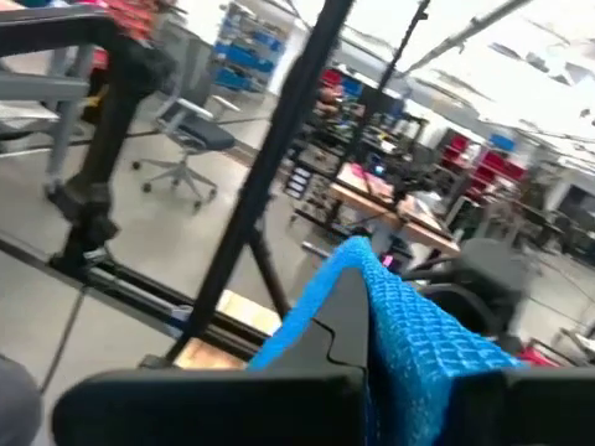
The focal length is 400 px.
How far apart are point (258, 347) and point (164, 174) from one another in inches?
111.73

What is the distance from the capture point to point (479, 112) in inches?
202.83

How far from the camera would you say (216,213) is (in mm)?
3198

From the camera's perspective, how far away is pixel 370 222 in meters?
2.167

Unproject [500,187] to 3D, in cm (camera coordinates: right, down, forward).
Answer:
(266.8, -46.4, 507.8)

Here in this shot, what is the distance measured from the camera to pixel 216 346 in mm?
717

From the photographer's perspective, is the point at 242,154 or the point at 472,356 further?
the point at 242,154

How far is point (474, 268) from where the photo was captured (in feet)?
0.994

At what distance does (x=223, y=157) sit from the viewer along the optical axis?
4519 mm

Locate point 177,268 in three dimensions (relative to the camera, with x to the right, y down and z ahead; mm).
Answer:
(-677, 257, 2318)

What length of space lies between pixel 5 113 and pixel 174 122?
1124mm

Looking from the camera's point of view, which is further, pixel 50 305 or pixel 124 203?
pixel 124 203

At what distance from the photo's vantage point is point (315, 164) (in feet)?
7.598

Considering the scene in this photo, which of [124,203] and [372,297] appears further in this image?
[124,203]

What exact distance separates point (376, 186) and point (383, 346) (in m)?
2.454

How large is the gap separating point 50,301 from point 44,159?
1.505 m

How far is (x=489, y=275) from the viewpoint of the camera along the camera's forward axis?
0.299m
